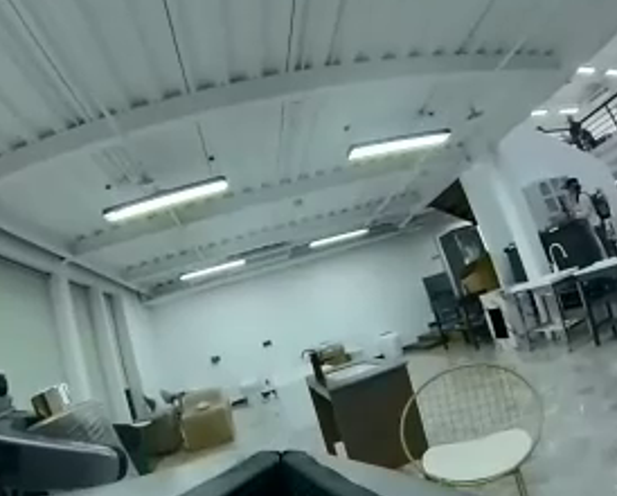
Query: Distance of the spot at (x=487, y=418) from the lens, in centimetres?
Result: 228.2 centimetres.
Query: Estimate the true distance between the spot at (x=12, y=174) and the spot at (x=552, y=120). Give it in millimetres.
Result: 7074 millimetres.
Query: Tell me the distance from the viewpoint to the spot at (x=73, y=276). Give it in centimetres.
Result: 385.8 centimetres.
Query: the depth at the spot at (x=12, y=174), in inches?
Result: 78.0 inches.
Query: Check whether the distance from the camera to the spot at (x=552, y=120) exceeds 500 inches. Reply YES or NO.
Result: NO.
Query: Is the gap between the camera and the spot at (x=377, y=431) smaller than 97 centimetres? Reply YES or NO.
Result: NO.
